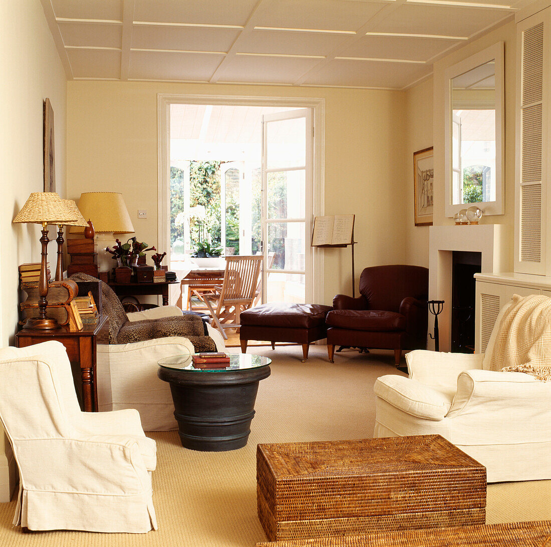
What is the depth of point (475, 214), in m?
4.883
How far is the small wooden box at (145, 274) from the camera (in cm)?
583.6
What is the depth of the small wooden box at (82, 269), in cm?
521.1
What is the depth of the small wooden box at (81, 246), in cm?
520.7
